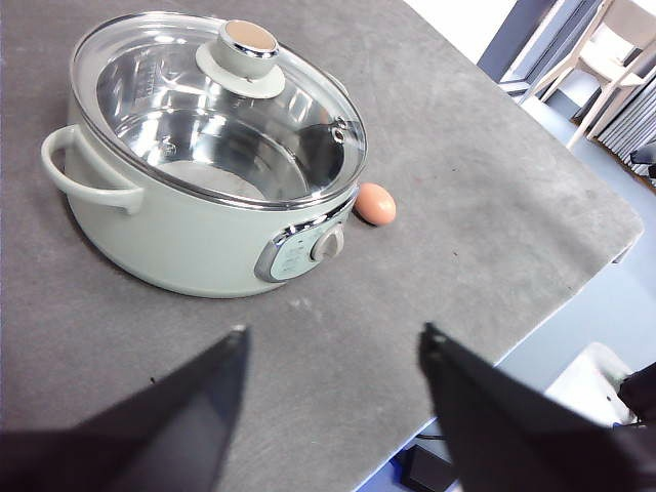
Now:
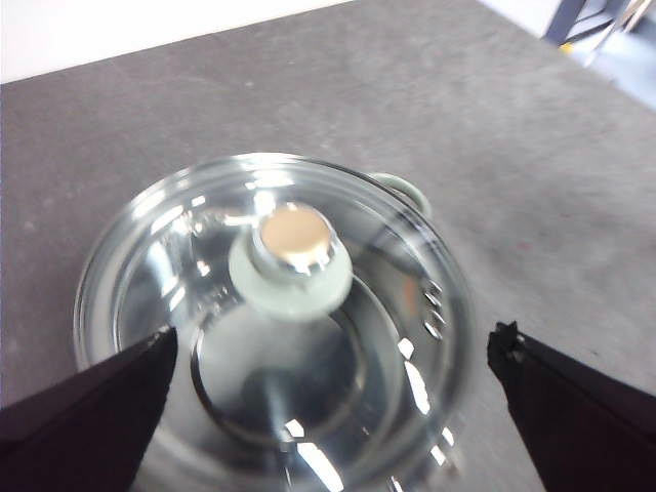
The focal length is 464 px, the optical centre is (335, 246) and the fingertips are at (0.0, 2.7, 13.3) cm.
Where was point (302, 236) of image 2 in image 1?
[254, 41]
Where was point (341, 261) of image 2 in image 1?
[277, 75]
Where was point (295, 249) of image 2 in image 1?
[248, 44]
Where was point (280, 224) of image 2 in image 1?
[239, 28]
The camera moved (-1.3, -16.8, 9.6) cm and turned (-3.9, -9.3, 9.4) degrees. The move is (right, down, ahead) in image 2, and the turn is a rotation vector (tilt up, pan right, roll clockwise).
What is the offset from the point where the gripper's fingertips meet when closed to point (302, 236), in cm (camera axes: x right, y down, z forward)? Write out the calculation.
Same point in image 1: (254, 41)
Lens distortion: small
Without the rotation = (254, 41) rotated by (3.9, 9.3, -9.4) degrees = (293, 17)
Shift in y = 17 - 236 = -219 px
Pixels from centre = 17 - 246 = -229 px
Depth = (focal length * move down - pixels from centre * move ahead) / shift = (464 * (-16.8) - (-229) * 9.6) / (-219) = (-7795.2 - (-2198.4)) / (-219) = -5596.8 / (-219) = 25.6 cm
Right of the camera = (x - centre x) * depth / focal length = (302 - 335) * 25.6 / 464 = -1.8 cm
Down from the camera = (y - centre y) * depth / focal length = (236 - 246) * 25.6 / 464 = -0.6 cm
From the fingertips = (right, down, depth) - fingertips = (-1.8, -0.6, 25.6) - (0.0, 2.7, 13.3) = (-1.8, -3.3, 12.3) cm
Between the fingers? no
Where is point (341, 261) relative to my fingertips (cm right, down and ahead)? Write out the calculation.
Same point in image 1: (277, 75)
Lens distortion: small
Without the rotation = (277, 75) rotated by (3.9, 9.3, -9.4) degrees = (322, 46)
Shift in y = 46 - 261 = -215 px
Pixels from centre = 46 - 246 = -200 px
Depth = (focal length * move down - pixels from centre * move ahead) / shift = (464 * (-16.8) - (-200) * 9.6) / (-215) = (-7795.2 - (-1920)) / (-215) = -5875.2 / (-215) = 27.3 cm
Right of the camera = (x - centre x) * depth / focal length = (341 - 335) * 27.3 / 464 = 0.4 cm
Down from the camera = (y - centre y) * depth / focal length = (261 - 246) * 27.3 / 464 = 0.9 cm
From the fingertips = (right, down, depth) - fingertips = (0.4, 0.9, 27.3) - (0.0, 2.7, 13.3) = (0.4, -1.8, 14.0) cm
Between the fingers? no
